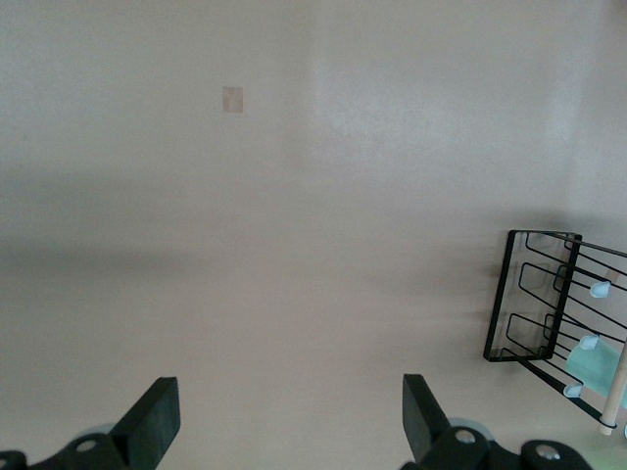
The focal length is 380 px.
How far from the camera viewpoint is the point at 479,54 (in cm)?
51.6

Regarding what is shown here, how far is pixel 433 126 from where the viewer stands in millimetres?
527

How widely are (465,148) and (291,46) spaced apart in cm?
28.0

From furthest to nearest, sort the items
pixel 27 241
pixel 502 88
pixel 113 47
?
pixel 502 88, pixel 27 241, pixel 113 47

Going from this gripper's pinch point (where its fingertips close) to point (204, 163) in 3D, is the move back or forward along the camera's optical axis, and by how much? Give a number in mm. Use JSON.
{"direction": "forward", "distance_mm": 311}

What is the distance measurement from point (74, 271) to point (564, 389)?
2.279 feet

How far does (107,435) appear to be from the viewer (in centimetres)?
11.2

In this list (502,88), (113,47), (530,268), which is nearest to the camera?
(113,47)

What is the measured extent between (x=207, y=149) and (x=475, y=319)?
0.491 m

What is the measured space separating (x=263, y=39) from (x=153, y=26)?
0.407ft

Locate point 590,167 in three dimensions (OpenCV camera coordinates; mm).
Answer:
(435, -114, 598)

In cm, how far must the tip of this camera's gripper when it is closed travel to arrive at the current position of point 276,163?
36.9

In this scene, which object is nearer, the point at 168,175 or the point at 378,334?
the point at 168,175

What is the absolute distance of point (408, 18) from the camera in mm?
484

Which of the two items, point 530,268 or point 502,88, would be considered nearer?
point 502,88

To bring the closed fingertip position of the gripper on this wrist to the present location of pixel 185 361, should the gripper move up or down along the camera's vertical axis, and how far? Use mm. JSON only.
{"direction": "down", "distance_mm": 111}

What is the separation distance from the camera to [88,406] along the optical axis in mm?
519

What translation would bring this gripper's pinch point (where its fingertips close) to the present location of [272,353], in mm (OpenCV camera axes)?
(-54, 107, 395)

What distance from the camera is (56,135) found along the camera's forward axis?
0.433m

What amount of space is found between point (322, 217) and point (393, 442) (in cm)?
41.7

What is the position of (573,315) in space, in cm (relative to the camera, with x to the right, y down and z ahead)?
(45.2, 13.4, 66.1)

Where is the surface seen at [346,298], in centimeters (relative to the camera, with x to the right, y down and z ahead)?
(4.4, 8.7, 56.3)

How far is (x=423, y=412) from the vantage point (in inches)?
4.70

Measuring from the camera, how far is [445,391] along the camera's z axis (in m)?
0.647

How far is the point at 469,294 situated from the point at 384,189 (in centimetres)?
23.1

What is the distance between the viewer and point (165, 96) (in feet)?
1.468
